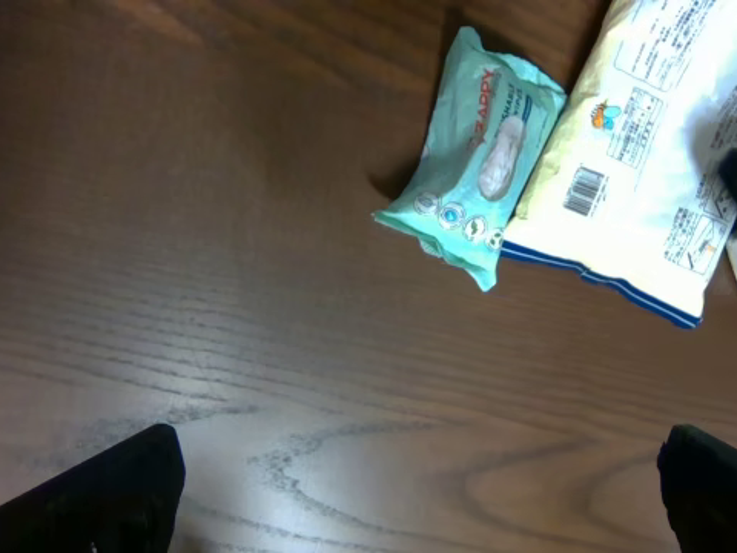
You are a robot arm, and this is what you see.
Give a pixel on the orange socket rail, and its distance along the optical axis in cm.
I can't answer that: there isn't an orange socket rail in the photo.
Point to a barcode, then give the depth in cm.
(584, 188), 26 cm
